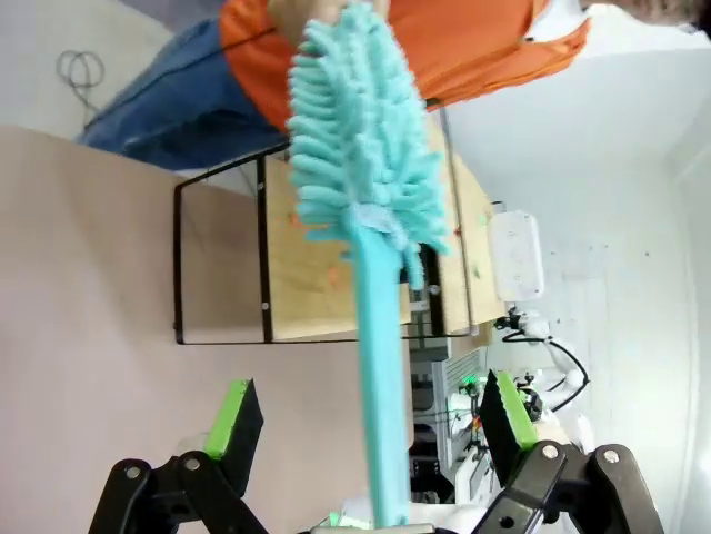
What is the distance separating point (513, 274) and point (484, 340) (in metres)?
2.171

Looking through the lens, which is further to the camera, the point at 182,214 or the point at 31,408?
the point at 182,214

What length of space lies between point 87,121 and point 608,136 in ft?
11.020

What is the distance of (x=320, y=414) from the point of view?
73.1cm

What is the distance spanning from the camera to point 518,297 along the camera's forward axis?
1.879 ft

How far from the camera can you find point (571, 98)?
7.177 feet

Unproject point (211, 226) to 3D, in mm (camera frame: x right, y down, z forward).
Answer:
(-206, -67, 549)

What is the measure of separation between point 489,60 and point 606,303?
3411 millimetres

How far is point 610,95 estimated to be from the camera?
2031 mm

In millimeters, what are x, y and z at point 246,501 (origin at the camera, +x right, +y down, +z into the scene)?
(-165, 343, 526)

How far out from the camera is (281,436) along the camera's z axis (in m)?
0.623

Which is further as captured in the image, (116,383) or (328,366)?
(328,366)

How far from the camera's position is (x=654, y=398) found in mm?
2896

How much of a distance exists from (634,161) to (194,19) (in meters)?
3.724

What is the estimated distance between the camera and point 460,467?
2029 mm

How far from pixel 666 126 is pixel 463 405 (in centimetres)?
254.7

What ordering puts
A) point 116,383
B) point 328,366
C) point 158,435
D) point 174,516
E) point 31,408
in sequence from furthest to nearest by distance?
point 328,366
point 158,435
point 116,383
point 31,408
point 174,516

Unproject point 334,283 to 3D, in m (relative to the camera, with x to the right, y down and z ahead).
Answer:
(-0.027, 0.013, 0.520)

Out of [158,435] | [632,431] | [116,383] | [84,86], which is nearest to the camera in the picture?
[116,383]

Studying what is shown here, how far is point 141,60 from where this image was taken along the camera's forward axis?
136.2cm

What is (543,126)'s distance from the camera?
2.630 meters

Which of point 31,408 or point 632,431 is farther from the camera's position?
point 632,431

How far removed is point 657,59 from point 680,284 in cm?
224.3
